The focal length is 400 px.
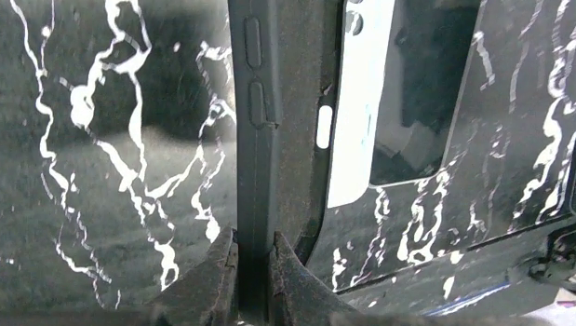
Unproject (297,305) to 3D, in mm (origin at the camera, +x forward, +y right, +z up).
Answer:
(75, 2, -27)

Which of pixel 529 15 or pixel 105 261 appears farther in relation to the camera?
pixel 529 15

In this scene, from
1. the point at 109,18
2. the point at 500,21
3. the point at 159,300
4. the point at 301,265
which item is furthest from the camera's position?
the point at 500,21

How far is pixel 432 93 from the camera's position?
0.289 metres

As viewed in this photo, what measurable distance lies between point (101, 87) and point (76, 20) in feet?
0.106

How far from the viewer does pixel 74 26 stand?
18.7 centimetres

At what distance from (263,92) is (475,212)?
32.7 centimetres

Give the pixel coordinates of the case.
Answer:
(282,98)

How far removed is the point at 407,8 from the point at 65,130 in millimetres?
209

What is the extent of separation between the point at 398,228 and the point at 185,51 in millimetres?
222

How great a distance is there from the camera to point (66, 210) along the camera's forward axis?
217 millimetres

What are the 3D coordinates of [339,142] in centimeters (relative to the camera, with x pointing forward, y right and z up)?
(27.0, 3.3, 1.3)

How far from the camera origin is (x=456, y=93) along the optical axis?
299 millimetres

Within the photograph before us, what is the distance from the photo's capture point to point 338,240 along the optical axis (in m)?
0.313

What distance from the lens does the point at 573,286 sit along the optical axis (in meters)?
0.484

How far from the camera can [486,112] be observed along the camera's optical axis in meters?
0.324

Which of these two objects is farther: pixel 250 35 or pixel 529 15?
pixel 529 15

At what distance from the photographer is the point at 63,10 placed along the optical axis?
0.183 meters
